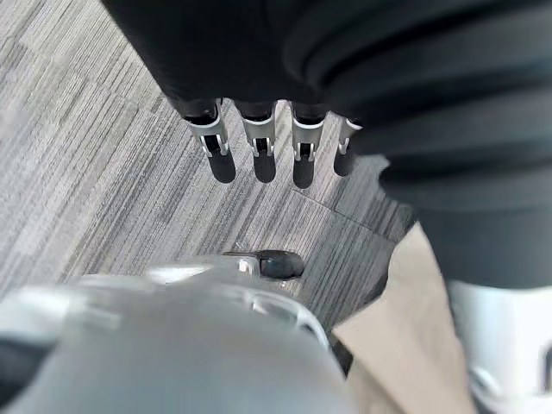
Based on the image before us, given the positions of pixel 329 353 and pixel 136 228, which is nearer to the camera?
pixel 329 353

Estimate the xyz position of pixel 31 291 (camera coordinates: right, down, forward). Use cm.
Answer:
(-10.4, 3.2, 10.7)

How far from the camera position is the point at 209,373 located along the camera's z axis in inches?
3.29

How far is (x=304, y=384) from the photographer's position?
0.10 metres

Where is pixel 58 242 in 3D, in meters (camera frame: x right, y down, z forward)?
(-0.439, 0.054, 0.508)

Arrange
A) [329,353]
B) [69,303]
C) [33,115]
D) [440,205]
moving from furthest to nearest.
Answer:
1. [33,115]
2. [329,353]
3. [69,303]
4. [440,205]

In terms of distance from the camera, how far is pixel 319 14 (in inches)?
1.95

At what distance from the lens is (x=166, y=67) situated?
7.6 cm

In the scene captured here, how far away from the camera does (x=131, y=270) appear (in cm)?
52.2

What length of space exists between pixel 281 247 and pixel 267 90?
485 mm

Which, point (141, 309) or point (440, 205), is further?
point (141, 309)

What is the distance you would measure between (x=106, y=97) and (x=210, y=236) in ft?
1.12

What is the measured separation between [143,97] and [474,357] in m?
0.62

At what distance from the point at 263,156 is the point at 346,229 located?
42.9cm

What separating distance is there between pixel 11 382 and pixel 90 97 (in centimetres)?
60.7

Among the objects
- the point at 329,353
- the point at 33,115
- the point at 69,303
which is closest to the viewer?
the point at 69,303

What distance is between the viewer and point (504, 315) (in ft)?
0.21

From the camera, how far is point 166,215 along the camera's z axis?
0.53m

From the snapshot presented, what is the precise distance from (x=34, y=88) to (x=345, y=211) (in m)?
0.67

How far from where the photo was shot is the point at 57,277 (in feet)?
1.67

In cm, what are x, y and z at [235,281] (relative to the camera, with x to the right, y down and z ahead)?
(-4.2, 5.9, 23.2)

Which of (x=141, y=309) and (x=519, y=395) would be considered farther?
(x=141, y=309)

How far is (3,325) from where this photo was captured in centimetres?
8.7
